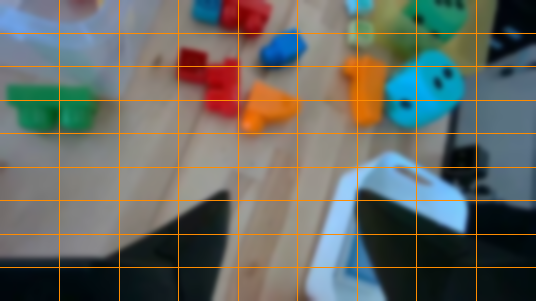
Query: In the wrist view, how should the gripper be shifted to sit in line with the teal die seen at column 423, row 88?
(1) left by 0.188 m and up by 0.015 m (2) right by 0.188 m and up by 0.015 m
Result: (2)
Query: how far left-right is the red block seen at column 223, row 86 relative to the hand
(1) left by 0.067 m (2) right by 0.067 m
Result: (1)
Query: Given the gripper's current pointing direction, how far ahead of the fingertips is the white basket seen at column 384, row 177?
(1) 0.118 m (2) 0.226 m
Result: (2)
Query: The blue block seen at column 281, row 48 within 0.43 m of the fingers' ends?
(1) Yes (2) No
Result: (1)
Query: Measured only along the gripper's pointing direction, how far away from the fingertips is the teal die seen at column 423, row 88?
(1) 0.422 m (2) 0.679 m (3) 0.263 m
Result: (3)
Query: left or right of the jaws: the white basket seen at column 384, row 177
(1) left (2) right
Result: (2)
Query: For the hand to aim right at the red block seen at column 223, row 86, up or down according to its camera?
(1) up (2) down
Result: (1)
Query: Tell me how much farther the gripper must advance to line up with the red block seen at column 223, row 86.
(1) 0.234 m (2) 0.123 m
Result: (1)
